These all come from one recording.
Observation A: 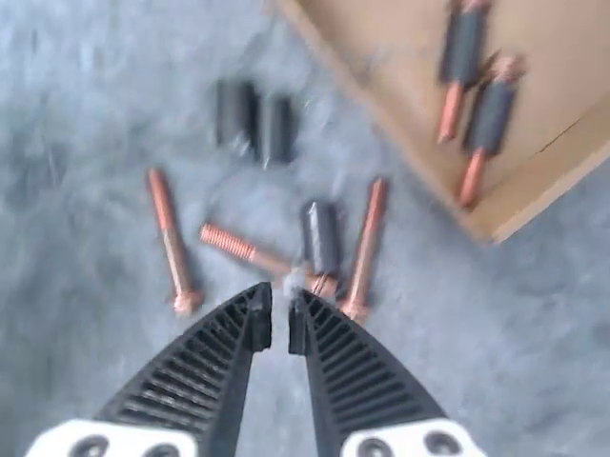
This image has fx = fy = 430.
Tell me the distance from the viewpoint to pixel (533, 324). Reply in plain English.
From the viewpoint of this photo, pixel (533, 324) is 23.8 cm away.

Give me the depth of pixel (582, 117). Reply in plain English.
The camera sees pixel (582, 117) at a depth of 22.9 cm.

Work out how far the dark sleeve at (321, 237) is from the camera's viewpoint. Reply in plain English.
The dark sleeve at (321, 237) lies at roughly 22.9 cm from the camera.

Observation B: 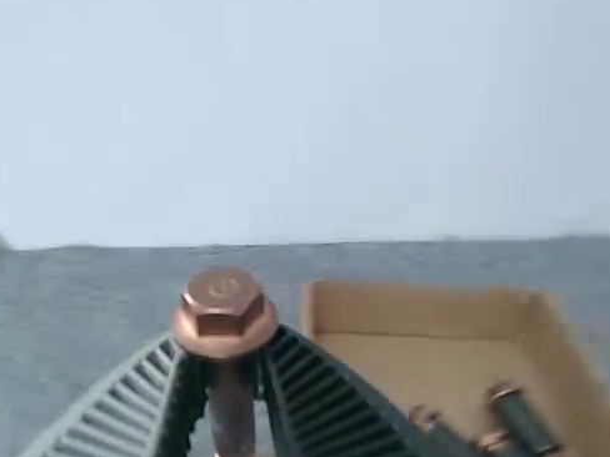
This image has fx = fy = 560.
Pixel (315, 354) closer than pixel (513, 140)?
yes

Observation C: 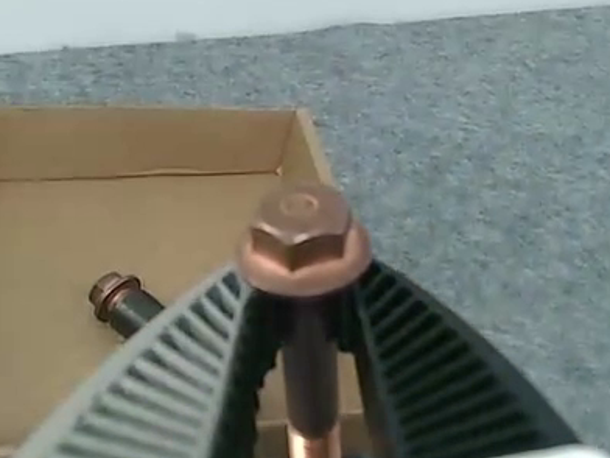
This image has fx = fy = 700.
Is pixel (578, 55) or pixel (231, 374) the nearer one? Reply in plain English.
Checking pixel (578, 55) against pixel (231, 374), the one with less depth is pixel (231, 374).

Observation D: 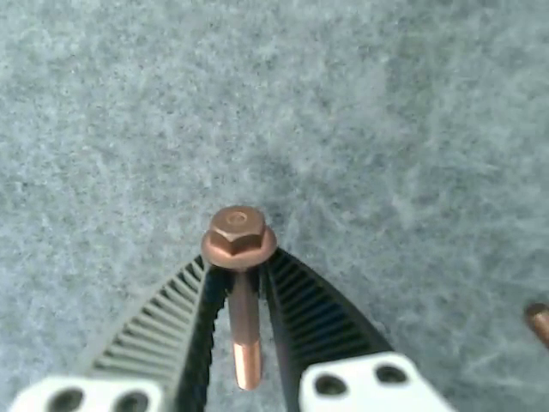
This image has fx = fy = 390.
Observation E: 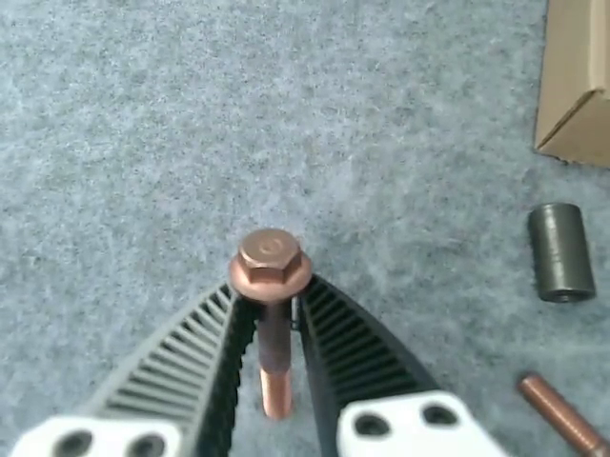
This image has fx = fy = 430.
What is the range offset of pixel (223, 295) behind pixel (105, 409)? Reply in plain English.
Along the optical axis, pixel (223, 295) is offset behind pixel (105, 409) by 3.1 cm.

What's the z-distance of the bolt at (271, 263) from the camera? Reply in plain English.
The camera is separated from the bolt at (271, 263) by 10.5 cm.

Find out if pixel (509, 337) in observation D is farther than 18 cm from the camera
no

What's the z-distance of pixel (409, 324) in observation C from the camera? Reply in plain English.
The camera sees pixel (409, 324) in observation C at a depth of 10.5 cm.

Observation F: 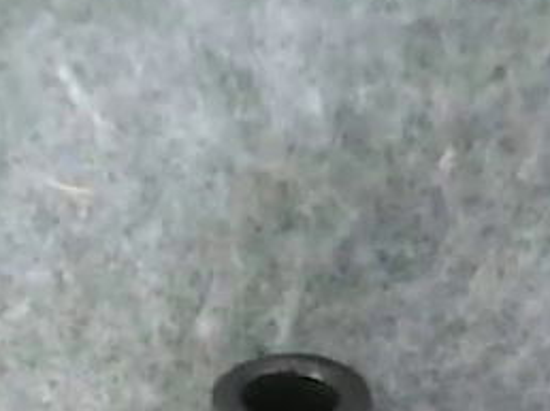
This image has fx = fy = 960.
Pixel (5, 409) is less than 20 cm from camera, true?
yes

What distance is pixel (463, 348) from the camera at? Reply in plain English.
Pixel (463, 348) lies at roughly 12.9 cm from the camera.

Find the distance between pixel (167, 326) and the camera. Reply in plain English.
Pixel (167, 326) is at a depth of 13.2 cm.

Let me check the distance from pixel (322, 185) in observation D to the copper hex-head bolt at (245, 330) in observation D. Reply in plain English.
In the real scene, pixel (322, 185) in observation D and the copper hex-head bolt at (245, 330) in observation D are separated by 5.6 cm, point to point.

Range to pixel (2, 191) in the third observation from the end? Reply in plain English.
In camera coordinates, pixel (2, 191) in the third observation from the end has a depth of 14.6 cm.

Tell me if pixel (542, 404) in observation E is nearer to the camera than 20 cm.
yes

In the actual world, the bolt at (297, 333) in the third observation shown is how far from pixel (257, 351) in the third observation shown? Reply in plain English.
The distance from the bolt at (297, 333) in the third observation shown to pixel (257, 351) in the third observation shown is 1.3 cm.

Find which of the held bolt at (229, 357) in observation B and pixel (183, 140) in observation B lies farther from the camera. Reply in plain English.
Seen from the camera, of the held bolt at (229, 357) in observation B and pixel (183, 140) in observation B the further one is pixel (183, 140) in observation B.

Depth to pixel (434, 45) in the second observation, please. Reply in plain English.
Pixel (434, 45) in the second observation has a depth from the camera of 38.4 cm.

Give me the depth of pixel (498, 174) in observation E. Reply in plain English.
Seen from the camera, pixel (498, 174) in observation E lies at a depth of 18.7 cm.

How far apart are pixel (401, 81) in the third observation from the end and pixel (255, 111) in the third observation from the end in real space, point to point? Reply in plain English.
The real-world distance between pixel (401, 81) in the third observation from the end and pixel (255, 111) in the third observation from the end is approximately 5.1 cm.

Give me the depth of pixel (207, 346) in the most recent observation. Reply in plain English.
The z-distance from the camera to pixel (207, 346) in the most recent observation is 13.2 cm.

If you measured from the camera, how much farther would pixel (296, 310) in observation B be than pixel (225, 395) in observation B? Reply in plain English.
From the viewpoint, pixel (296, 310) in observation B is farther than pixel (225, 395) in observation B by approximately 25.8 cm.

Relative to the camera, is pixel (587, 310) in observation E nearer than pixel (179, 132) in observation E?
yes

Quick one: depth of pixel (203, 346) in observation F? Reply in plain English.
Pixel (203, 346) in observation F appears at a camera distance of 13.2 cm.

